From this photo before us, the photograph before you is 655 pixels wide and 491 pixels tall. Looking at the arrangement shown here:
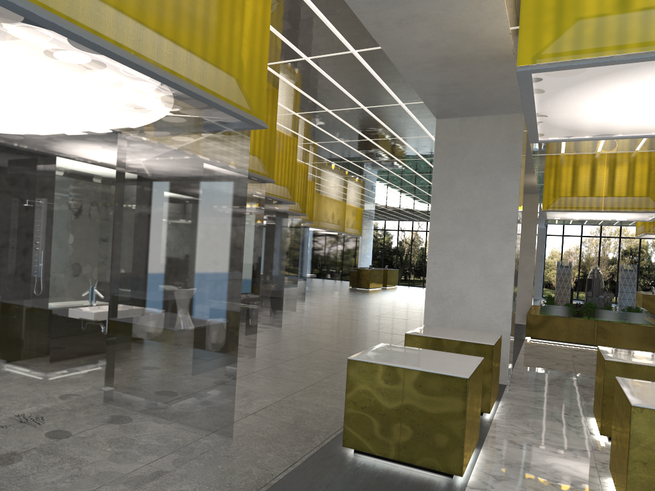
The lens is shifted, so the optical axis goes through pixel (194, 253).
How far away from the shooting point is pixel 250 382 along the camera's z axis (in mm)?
9678

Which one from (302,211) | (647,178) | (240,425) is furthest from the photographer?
(302,211)

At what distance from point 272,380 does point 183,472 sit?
454 centimetres

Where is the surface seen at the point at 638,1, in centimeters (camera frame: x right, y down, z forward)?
(370, -210, 454)

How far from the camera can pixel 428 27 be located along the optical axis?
7.06 meters

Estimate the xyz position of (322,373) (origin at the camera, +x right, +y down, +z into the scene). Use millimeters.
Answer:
(2500, 2366, 10768)

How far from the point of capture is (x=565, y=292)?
18891mm

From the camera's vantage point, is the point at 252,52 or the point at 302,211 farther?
the point at 302,211

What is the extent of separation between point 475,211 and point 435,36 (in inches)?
196

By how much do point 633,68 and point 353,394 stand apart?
4153 mm

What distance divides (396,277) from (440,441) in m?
43.9

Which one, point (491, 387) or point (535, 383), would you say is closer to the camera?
point (491, 387)

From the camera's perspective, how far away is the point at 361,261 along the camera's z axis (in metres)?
48.3

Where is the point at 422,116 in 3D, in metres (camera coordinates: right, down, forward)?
(5.60, -3.38, 13.40)

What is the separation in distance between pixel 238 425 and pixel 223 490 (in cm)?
201

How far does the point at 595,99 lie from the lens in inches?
226

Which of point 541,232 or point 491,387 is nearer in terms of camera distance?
point 491,387

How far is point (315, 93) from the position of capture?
12.0 m

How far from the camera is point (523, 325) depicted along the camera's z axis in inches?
863

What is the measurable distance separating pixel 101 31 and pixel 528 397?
969 cm

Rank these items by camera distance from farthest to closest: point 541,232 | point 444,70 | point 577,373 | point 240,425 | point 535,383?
point 541,232
point 577,373
point 535,383
point 444,70
point 240,425

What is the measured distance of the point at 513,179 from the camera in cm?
1078

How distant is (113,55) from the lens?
4.44m
